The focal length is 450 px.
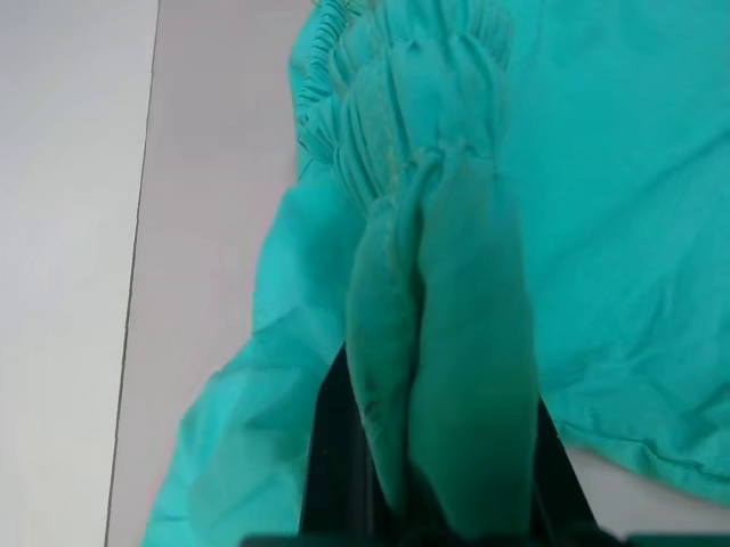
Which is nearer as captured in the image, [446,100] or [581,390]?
[446,100]

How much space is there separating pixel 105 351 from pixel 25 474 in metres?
0.061

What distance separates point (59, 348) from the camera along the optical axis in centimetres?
22.3

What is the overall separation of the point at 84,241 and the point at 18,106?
170 mm

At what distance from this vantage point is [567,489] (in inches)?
2.48

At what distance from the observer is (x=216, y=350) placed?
20.4 cm

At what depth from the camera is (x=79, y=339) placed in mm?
223

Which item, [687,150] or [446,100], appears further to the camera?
[687,150]

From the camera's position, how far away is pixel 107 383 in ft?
0.683

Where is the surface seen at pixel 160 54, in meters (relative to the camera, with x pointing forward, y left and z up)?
(0.329, 0.149, 0.164)

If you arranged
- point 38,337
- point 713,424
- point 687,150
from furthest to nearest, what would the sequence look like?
point 38,337
point 687,150
point 713,424

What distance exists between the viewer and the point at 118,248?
0.245 m

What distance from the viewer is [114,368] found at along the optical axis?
0.692ft

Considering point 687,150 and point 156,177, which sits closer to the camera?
point 687,150

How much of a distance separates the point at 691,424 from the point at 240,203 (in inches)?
8.55

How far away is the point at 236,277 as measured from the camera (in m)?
0.220

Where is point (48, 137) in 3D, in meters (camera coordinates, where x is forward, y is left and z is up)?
(0.310, 0.219, 0.097)

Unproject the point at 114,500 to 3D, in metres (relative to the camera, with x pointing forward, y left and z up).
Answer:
(0.184, 0.103, -0.094)

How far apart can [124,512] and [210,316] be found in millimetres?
88

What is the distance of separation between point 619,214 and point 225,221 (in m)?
0.185

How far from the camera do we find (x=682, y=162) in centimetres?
17.9

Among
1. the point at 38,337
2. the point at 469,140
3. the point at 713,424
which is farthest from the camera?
the point at 38,337
